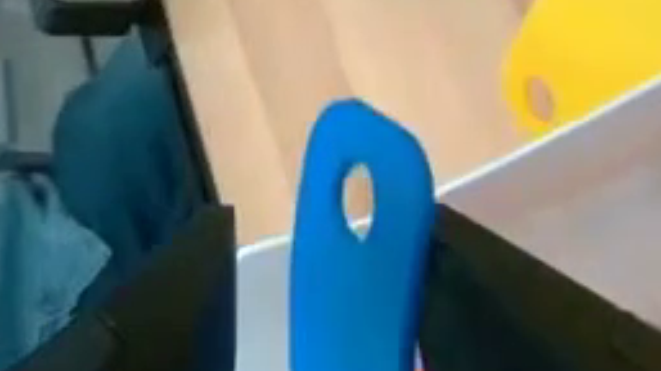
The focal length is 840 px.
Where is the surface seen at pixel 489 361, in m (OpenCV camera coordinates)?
(0.015, 0.016, 0.083)

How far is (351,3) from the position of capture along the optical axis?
26.1cm

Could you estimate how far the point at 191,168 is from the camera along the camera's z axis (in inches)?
13.69

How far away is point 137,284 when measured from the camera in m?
0.079

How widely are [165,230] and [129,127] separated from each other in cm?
10.1

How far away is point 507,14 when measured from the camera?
0.216 metres

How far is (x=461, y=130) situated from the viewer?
0.233m

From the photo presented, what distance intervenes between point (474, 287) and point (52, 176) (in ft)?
2.628

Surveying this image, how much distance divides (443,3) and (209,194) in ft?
0.473

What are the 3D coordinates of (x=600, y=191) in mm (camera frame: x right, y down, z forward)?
(62, 1, 202)

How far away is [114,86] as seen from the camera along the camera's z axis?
751 millimetres

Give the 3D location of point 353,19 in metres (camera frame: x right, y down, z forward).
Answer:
(0.007, -0.053, 0.262)

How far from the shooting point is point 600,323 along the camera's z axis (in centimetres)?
7.6

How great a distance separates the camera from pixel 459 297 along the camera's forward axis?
0.090m

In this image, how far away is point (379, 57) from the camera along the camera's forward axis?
0.255m

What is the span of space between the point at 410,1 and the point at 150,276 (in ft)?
0.580

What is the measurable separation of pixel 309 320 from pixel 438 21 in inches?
5.21

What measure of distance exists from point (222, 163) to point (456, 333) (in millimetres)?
245
